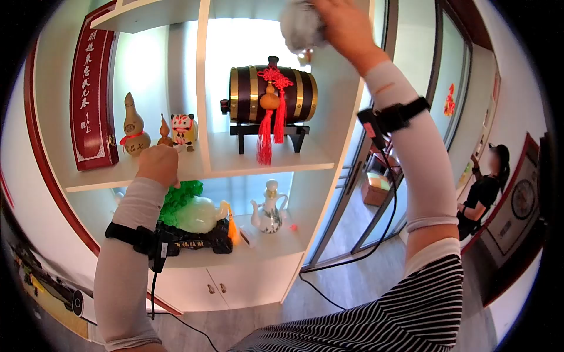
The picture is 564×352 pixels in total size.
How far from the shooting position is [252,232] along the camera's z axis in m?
0.666

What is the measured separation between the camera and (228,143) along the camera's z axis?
21.64 inches

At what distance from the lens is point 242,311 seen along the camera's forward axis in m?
1.102

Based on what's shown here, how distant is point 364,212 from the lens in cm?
211.5

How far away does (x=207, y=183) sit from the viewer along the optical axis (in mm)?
729

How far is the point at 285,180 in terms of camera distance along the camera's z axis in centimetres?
74.7

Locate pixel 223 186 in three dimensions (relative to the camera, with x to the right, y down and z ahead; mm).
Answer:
(-215, 34, 722)

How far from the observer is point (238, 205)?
0.788 metres

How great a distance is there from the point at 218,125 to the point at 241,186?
292 mm

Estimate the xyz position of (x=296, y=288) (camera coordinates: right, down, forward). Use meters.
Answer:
(0.174, 0.945, 1.328)

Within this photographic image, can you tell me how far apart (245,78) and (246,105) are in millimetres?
59

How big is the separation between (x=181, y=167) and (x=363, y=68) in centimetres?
41.1

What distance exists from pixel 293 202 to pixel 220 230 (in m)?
0.336

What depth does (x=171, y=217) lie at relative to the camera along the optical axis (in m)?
0.482

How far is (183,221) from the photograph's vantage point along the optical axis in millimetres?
517

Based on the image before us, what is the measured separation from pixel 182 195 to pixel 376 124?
0.502m

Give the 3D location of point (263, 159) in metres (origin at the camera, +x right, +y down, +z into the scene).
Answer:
(-0.028, -0.040, 0.406)
